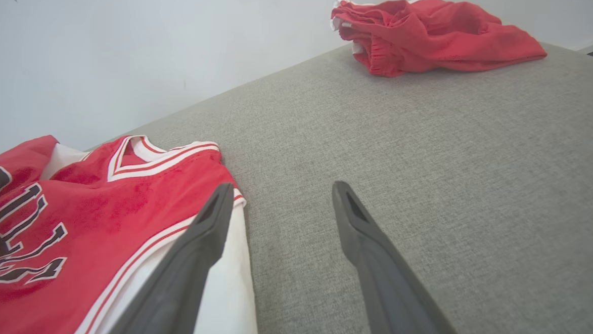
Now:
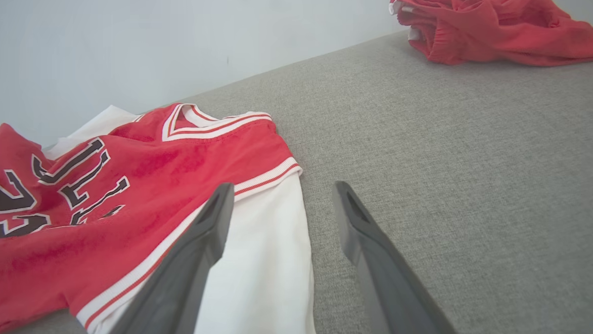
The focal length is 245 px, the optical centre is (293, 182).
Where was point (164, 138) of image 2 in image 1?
[109, 177]
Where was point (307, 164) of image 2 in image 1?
[251, 195]
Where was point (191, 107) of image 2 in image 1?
[141, 139]
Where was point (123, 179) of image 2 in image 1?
[59, 226]
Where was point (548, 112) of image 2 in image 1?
[483, 119]
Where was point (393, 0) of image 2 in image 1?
[332, 16]
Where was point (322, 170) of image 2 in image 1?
[267, 200]
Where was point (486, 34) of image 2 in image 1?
[418, 46]
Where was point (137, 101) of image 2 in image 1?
[93, 133]
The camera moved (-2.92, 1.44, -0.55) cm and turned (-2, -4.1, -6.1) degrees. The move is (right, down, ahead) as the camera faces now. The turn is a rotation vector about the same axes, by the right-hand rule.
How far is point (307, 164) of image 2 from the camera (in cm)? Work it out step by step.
Same point in image 1: (251, 195)
Lens distortion: small
With the camera's turn undone = (251, 195) rotated by (2, 4.1, 6.1) degrees = (268, 183)
Disparity in x = 268 − 307 = -39 px
Pixels from centre = 268 − 293 = -25 px
Depth = (focal length × move right − pixels from centre × move ahead) ÷ disparity = (245 × (-2.92) − (-25) × (-0.55)) ÷ (-39) = (-715.4 − 13.75) ÷ (-39) = -729.15 ÷ (-39) = 18.7 cm
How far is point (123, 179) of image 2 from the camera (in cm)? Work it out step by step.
Same point in image 1: (59, 226)
Lens distortion: too large to triangulate
Depth ≈ 22.4 cm
